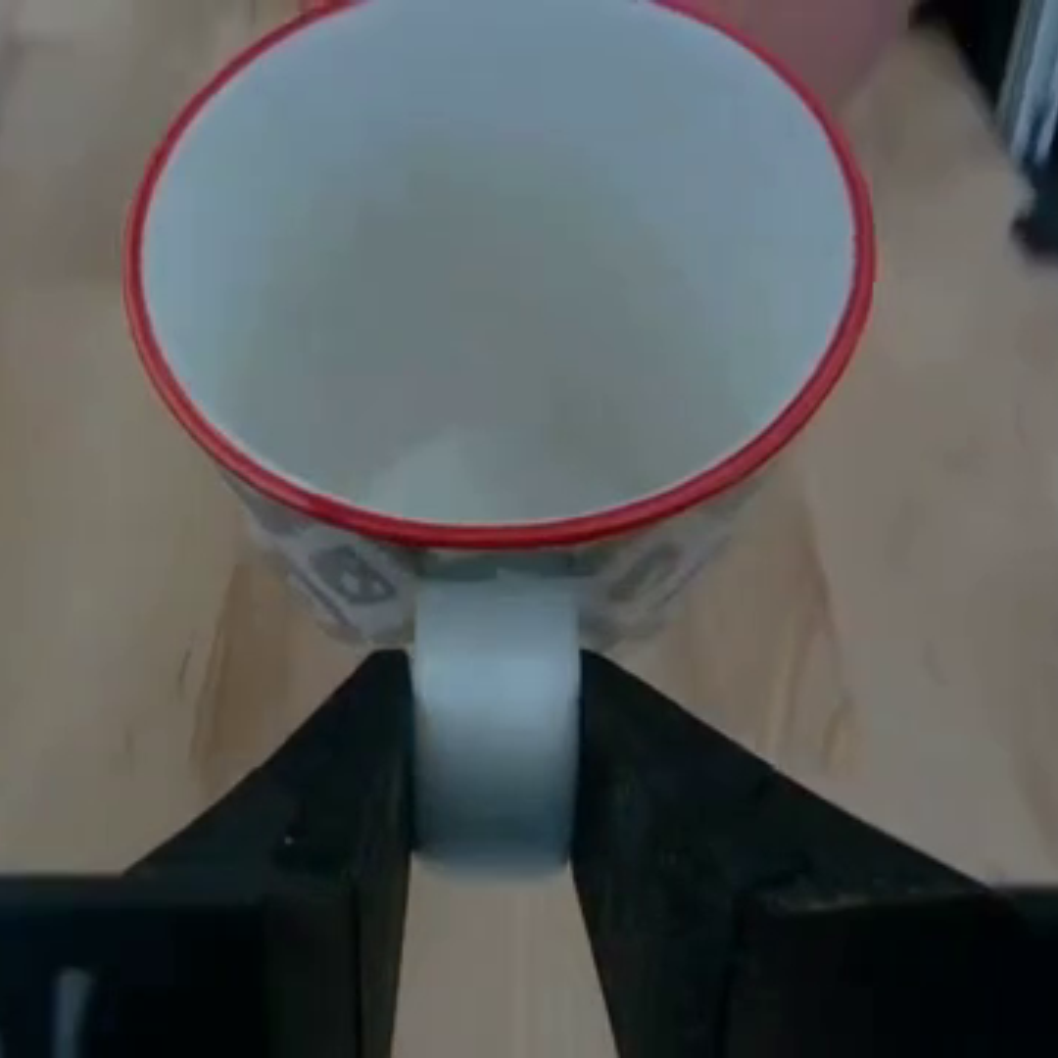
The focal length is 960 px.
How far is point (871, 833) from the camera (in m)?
0.066
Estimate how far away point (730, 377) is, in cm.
12.3
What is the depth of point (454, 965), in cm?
22.8
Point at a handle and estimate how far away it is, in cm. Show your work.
Position in the image: (498, 627)
Edges: (495, 580), (495, 868)
Span in pixels = 868 - 580 = 288 px
True span ≈ 2.9 cm
Depth = focal length · true span / span in pixels = 960 · 2.9 / 288 = 9.7 cm
